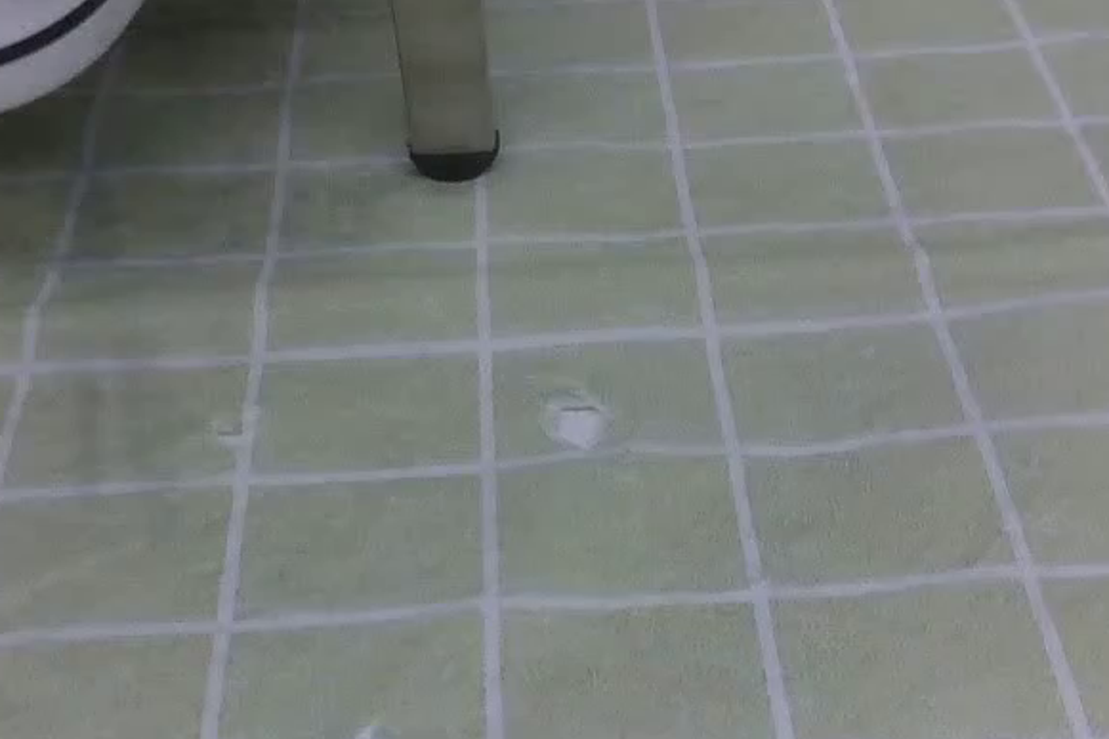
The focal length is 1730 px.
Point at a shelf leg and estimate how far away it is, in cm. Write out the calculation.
Location: (436, 41)
Edges: (393, 28), (486, 19)
Span in the image = √((486 − 393)² + (28 − 19)²) = 93 px
Physical span ≈ 2.1 cm
Distance from the camera = focal length × physical span / span in the image = 1730 × 2.1 / 93 = 39.1 cm
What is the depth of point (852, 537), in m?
0.319
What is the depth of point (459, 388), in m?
0.357
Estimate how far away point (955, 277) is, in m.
0.374
